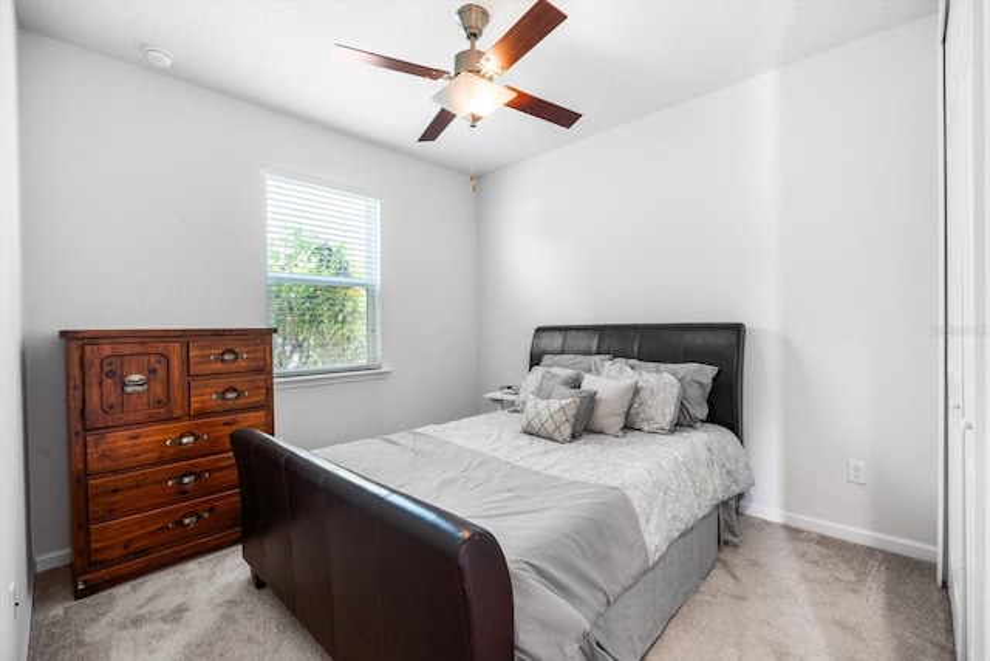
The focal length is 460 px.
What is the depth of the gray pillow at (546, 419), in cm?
241.6
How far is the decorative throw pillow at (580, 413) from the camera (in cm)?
248.8
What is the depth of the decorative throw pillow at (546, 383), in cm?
275.4
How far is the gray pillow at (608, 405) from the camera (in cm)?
251.6
